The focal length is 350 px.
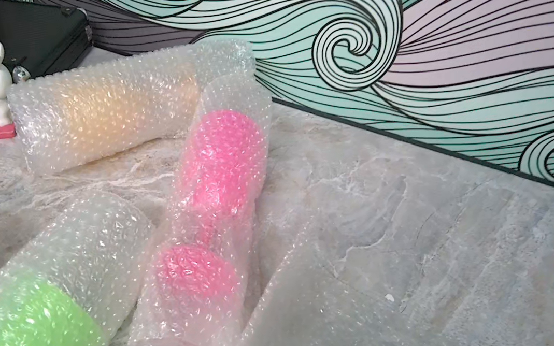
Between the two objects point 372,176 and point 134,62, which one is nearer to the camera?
point 134,62

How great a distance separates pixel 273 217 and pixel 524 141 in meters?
0.373

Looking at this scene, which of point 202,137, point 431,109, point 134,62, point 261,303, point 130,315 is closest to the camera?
point 130,315

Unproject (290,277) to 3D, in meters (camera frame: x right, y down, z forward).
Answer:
(0.011, 0.101, 0.360)

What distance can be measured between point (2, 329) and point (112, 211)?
10.8 cm

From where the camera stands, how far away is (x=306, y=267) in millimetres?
373

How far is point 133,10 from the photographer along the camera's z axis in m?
0.577

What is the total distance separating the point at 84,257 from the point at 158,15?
0.454 meters

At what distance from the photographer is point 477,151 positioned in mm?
569

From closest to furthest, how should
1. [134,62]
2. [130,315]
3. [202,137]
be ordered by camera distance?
1. [130,315]
2. [202,137]
3. [134,62]

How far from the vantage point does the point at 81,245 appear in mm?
243

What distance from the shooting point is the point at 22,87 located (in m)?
0.337

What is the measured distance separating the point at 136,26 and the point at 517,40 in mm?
546

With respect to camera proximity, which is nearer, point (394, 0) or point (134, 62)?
point (134, 62)

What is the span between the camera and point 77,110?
0.361 metres

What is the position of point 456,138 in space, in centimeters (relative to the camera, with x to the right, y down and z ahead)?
(25.4, -4.5, 56.6)

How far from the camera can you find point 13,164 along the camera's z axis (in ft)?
1.236

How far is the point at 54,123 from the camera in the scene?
34.2cm

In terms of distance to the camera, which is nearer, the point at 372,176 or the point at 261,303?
the point at 261,303

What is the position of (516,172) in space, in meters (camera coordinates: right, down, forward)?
(0.337, 0.003, 0.571)

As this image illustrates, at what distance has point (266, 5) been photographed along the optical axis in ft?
1.739

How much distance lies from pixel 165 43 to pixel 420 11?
385mm

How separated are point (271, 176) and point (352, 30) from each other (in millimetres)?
226
